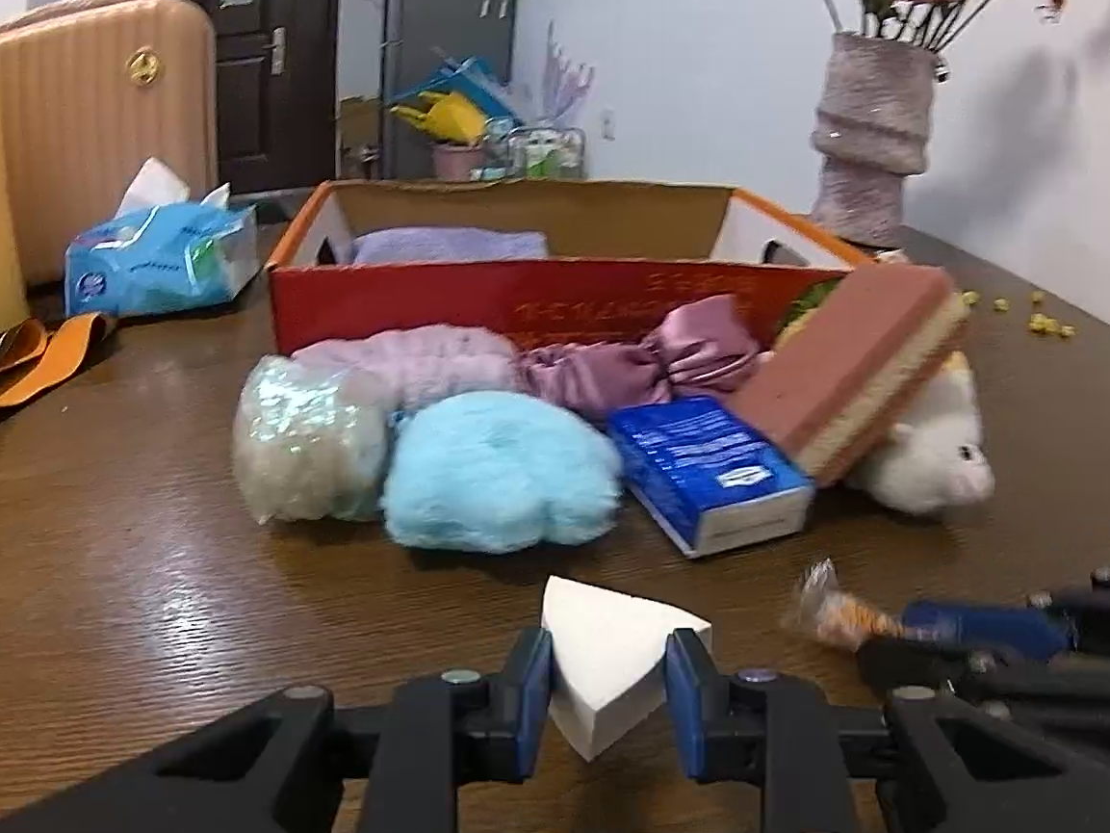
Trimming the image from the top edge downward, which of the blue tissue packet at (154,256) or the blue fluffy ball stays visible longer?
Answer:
the blue fluffy ball
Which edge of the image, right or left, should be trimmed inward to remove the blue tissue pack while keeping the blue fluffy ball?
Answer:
right
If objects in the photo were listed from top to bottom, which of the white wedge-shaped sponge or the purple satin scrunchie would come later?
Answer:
the white wedge-shaped sponge
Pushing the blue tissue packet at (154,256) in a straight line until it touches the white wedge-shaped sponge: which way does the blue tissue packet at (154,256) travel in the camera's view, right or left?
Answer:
right
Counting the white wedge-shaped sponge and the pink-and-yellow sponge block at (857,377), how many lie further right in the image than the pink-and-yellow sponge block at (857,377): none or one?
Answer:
none
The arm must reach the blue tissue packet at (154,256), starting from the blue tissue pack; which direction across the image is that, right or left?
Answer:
left
